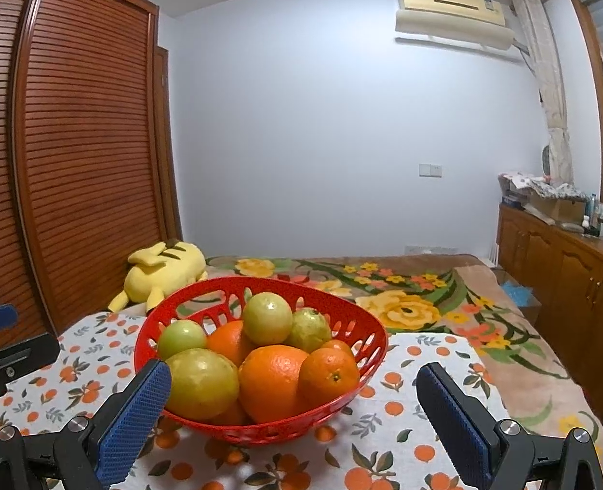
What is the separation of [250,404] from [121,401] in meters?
0.176

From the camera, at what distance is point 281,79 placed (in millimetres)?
1914

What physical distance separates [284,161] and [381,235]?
2.942 feet

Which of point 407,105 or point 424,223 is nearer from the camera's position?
point 407,105

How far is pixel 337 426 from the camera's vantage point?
25.7cm

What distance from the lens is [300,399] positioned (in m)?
0.213

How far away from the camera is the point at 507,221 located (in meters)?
1.768

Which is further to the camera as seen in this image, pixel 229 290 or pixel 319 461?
pixel 229 290

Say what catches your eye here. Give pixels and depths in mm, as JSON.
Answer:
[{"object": "large orange", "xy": [270, 381], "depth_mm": 219}, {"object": "big green fruit", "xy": [203, 383], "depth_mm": 188}, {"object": "flowered blanket", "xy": [412, 308], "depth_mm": 1008}, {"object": "smaller orange", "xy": [330, 375], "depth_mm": 194}]

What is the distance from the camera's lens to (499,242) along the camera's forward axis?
191.0 cm

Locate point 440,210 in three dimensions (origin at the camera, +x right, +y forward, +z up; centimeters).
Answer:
(102.5, 202.0, 27.7)

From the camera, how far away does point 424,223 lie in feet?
6.795

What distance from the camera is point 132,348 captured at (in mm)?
383

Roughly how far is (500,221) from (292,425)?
232.4 cm

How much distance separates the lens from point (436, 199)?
6.564ft

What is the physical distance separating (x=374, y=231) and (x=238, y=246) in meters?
1.067

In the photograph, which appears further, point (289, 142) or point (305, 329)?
point (289, 142)

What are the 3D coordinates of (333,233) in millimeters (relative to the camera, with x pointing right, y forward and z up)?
(236, 2206, 89)
